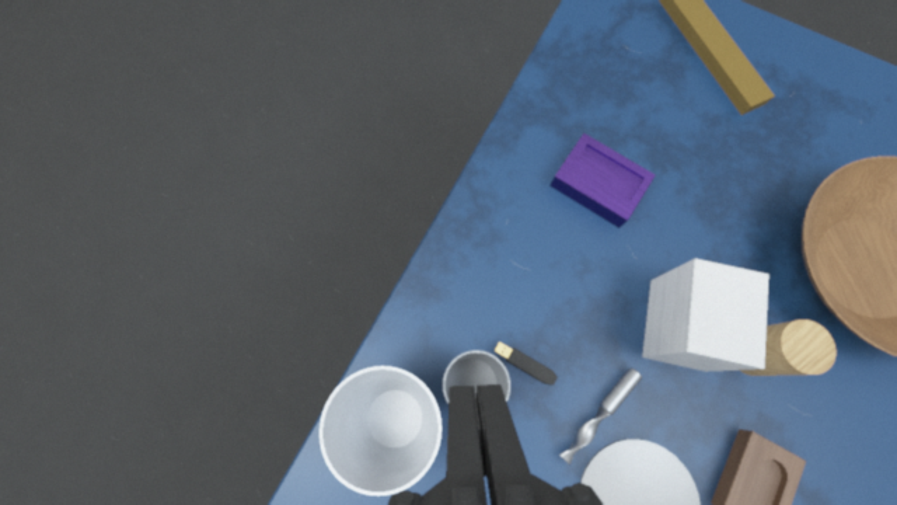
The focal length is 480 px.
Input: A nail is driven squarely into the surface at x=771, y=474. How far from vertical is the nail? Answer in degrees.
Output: 0°
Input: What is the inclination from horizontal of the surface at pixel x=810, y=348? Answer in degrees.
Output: 0°
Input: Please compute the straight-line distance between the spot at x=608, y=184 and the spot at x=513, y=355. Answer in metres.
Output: 0.170 m
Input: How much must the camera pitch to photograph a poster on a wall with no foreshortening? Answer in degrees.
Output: 75°
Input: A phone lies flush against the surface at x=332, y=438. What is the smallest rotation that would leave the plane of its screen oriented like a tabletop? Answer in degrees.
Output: 85°
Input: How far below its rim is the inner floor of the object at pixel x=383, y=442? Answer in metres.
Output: 0.087 m
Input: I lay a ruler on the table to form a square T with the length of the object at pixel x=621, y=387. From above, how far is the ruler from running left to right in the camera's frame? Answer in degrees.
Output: 42°
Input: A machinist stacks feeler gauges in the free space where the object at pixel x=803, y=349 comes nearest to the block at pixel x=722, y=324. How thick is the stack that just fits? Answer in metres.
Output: 0.018 m
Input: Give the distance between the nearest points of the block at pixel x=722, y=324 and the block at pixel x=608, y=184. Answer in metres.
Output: 0.052 m
